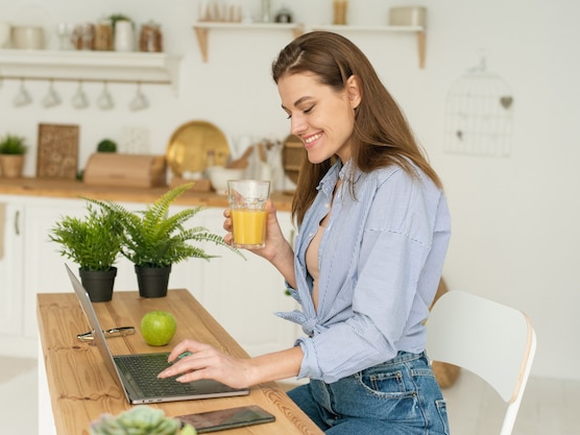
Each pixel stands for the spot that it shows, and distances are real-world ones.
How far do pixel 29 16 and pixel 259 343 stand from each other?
7.61ft

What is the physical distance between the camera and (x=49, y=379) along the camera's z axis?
65.2 inches

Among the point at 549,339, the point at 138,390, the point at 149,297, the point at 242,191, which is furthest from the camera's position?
the point at 549,339

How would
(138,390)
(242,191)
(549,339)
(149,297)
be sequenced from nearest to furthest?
(138,390) < (242,191) < (149,297) < (549,339)

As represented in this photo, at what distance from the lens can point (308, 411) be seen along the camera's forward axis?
193cm

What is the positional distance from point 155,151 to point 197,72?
0.52 metres

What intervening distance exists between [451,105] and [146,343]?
2.97 metres

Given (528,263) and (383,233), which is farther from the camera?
(528,263)

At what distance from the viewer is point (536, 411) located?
3902 millimetres

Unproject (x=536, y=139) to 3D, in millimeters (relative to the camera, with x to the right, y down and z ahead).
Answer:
(1292, -410, 4409)

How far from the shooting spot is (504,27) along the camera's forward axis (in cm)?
438

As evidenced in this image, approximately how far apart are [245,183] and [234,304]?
244 cm

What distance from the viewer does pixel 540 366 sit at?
177 inches

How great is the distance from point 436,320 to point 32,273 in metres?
2.92

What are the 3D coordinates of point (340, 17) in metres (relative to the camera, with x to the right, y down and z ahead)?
(0.27, -1.05, 4.41)

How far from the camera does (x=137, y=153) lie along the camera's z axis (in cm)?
480

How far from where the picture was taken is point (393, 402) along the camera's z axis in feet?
5.50

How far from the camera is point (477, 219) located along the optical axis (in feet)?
14.8

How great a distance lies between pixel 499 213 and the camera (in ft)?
14.7

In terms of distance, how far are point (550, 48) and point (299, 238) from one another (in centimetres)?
288

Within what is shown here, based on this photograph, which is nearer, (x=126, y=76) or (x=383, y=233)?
(x=383, y=233)

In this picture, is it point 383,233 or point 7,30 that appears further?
point 7,30

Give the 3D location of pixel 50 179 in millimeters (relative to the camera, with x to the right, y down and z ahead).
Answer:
(-1374, -216, 4817)
